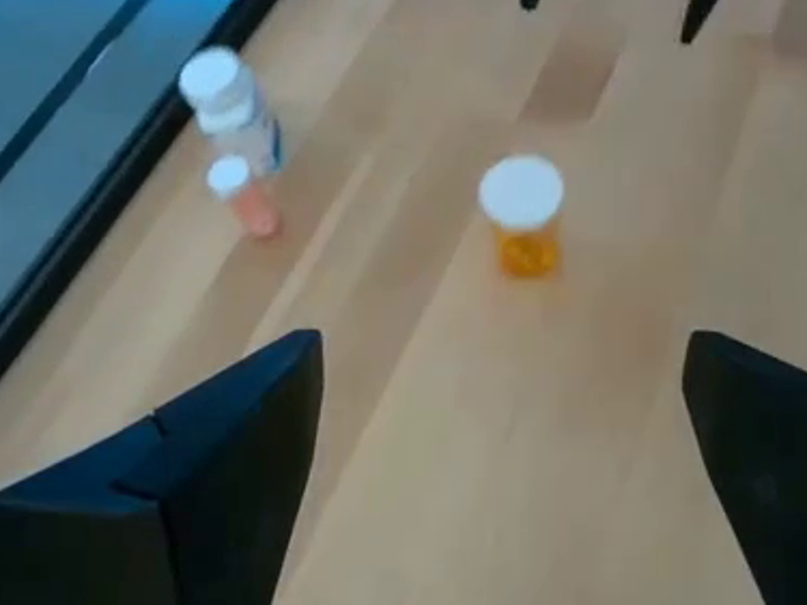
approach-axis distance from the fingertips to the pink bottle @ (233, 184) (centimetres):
31
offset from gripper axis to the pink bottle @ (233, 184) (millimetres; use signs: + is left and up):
(134, -49)
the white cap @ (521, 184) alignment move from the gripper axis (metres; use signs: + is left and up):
(-0.03, -0.04)
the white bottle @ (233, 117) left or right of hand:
left
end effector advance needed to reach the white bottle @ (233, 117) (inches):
14
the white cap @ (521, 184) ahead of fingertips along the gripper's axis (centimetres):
27
